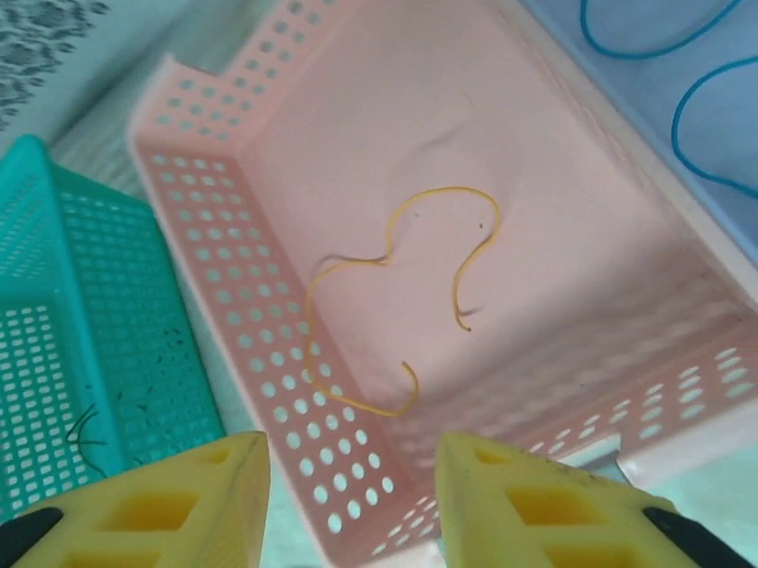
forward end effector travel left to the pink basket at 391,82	24.8 cm
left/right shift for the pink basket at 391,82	Right by 2.5 cm
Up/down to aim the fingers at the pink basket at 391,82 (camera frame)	Up
